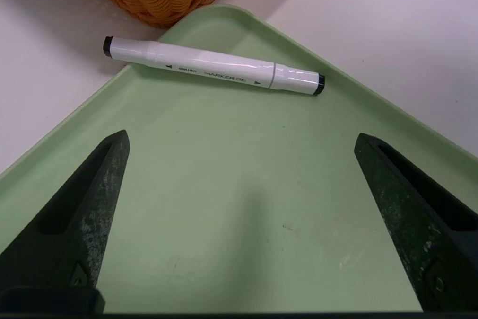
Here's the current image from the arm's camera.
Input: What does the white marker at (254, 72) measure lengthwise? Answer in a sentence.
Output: I'd guess 15.0 cm.
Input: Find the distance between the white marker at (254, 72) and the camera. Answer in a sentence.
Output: That's 20.4 cm.
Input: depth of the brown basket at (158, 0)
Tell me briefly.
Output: Somewhere near 19.6 cm.
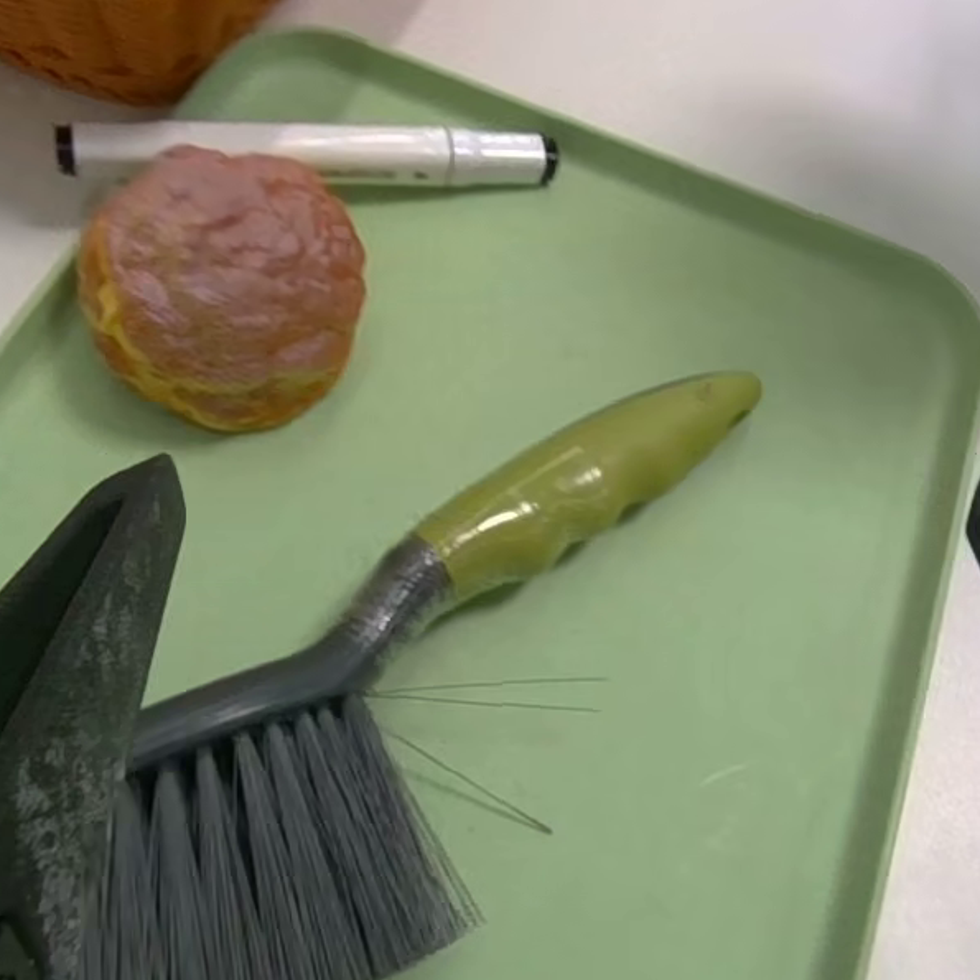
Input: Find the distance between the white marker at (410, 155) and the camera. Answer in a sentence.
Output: That's 32.7 cm.
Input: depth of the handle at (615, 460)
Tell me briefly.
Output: Somewhere near 27.8 cm.
